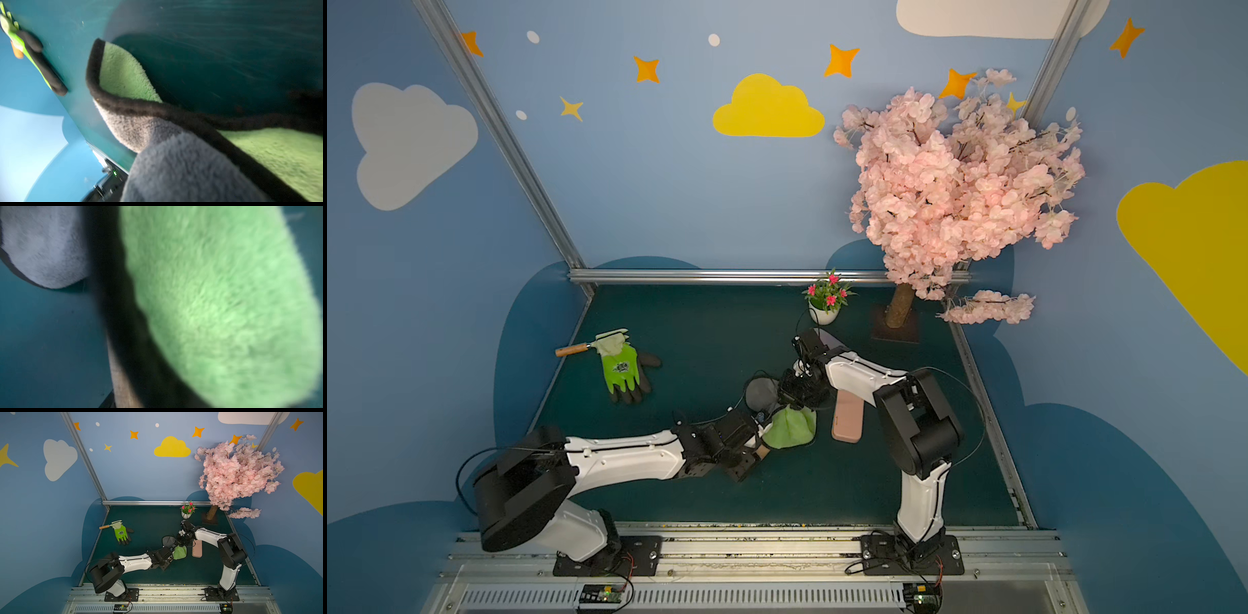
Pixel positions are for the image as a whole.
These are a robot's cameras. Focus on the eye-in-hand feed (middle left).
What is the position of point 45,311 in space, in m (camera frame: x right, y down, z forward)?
(-0.115, 0.004, 0.113)

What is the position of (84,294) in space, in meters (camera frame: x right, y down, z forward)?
(-0.075, -0.012, 0.111)

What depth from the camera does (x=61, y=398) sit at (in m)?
0.111

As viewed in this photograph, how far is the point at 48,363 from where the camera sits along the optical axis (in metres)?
0.112

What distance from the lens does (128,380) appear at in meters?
0.085

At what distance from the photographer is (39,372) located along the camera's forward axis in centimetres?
11.2

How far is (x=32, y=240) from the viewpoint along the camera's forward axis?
107 mm

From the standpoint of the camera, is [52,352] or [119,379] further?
[52,352]

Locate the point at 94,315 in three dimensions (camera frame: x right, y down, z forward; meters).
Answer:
(-0.065, 0.008, 0.111)

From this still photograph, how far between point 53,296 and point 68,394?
0.092 metres

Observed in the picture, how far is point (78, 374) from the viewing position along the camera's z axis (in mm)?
111

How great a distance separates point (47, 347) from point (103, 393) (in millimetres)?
70

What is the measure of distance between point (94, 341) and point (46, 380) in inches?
2.36

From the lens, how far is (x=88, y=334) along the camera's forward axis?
111 millimetres

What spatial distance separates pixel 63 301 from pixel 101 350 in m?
0.059

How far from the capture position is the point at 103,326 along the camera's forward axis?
11.0 centimetres

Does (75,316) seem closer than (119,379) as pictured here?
No

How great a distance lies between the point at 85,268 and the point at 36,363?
0.102 m

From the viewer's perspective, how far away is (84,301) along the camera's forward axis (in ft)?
0.365

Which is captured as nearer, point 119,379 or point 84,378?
point 119,379
